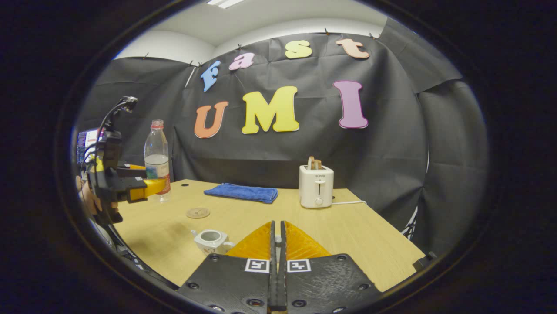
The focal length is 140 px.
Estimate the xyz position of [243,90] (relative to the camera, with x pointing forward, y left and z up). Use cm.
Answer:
(84.0, 25.3, 55.3)

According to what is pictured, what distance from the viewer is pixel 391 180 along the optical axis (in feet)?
1.846

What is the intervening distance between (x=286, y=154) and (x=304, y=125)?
0.206m

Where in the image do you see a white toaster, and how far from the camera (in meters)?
[316, 186], 0.492 meters

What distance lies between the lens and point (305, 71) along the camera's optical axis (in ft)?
2.305

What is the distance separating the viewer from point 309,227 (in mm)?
360

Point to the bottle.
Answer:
(156, 162)

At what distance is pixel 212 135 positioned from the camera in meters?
0.909

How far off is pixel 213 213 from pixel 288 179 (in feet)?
1.499

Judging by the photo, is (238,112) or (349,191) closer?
(349,191)

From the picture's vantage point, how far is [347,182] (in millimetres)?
697

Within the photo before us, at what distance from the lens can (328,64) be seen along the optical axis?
0.634m

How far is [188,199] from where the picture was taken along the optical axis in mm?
535

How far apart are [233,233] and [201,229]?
0.100 metres

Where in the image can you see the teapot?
(211, 240)

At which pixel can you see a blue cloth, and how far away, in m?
(242, 192), 0.640 m

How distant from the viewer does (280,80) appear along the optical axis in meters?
0.758

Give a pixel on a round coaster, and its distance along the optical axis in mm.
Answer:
[197, 212], 417 mm

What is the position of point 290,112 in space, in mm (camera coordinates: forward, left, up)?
(742, -59, 306)

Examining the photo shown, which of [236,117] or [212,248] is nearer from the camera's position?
[212,248]

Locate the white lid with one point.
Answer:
[277, 238]

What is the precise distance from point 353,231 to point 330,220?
10.2 cm

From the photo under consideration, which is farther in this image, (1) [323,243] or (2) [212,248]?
(1) [323,243]
